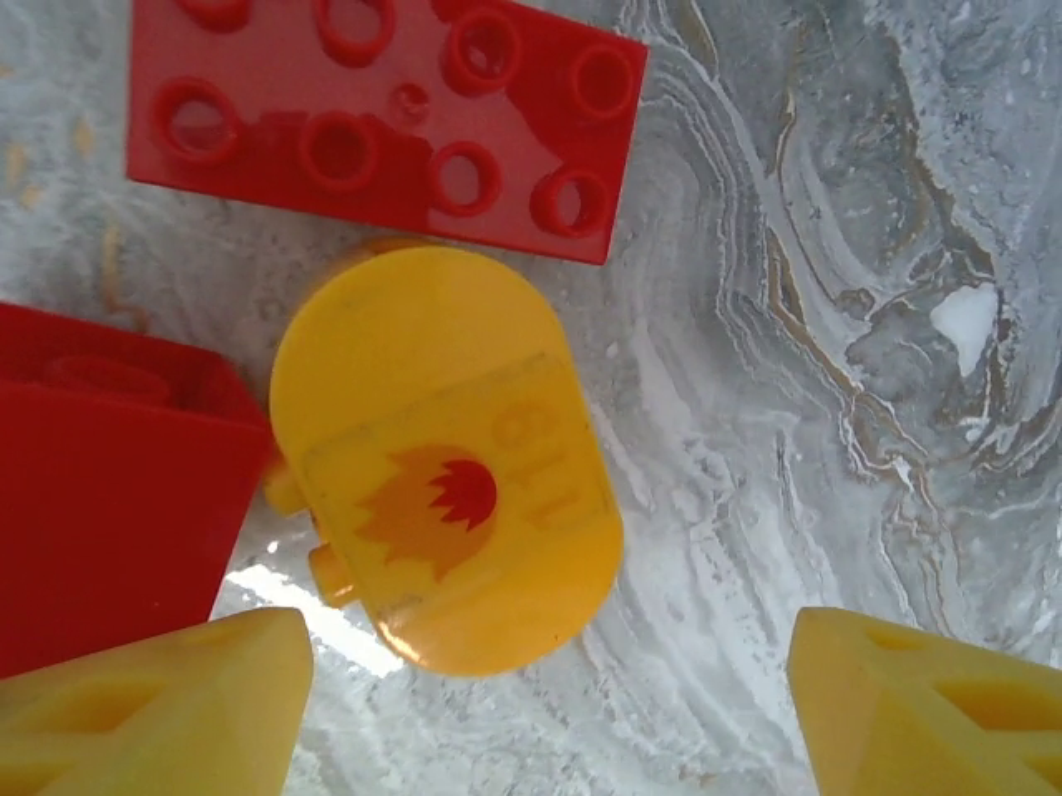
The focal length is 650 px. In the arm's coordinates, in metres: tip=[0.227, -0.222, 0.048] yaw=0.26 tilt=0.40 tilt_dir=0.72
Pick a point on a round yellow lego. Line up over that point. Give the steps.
Round yellow lego: pixel (445, 481)
Going straight down, the gripper lands at: (544, 637)
Gap right in the picture ≈ -0.013 m
Gap up in the picture ≈ 0.026 m
Picture right, in the arm's axes = (cos(yaw), sin(yaw)) = (cos(0.26), sin(0.26)) = (0.966, 0.257)
Picture up, in the arm's axes = (-sin(yaw), cos(yaw)) = (-0.257, 0.966)
Move = gap right * picture right + gap up * picture up = -0.013 * (0.966, 0.257) + 0.026 * (-0.257, 0.966) = (-0.019, 0.022) m
New position = tip + move = (0.227, -0.222) + (-0.019, 0.022) = (0.208, -0.200) m
Distance to move = sqrt((-0.019)^2 + 0.022^2) = 0.029 m
Lined up already (within 0.02 m)? 0.029 >= 0.02, so no
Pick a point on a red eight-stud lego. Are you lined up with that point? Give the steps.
Red eight-stud lego: pixel (382, 118)
Going straight down, the gripper lands at: (544, 637)
Gap right in the picture ≈ -0.016 m
Gap up in the picture ≈ 0.071 m
Picture right, in the arm's axes = (cos(yaw), sin(yaw)) = (cos(0.26), sin(0.26)) = (0.966, 0.257)
Picture up, in the arm's axes = (-sin(yaw), cos(yaw)) = (-0.257, 0.966)
Move = gap right * picture right + gap up * picture up = -0.016 * (0.966, 0.257) + 0.071 * (-0.257, 0.966) = (-0.034, 0.064) m
New position = tip + move = (0.227, -0.222) + (-0.034, 0.064) = (0.193, -0.158) m
Distance to move = sqrt((-0.034)^2 + 0.064^2) = 0.072 m
Lined up (within 0.02 m)? 0.072 >= 0.02, so no
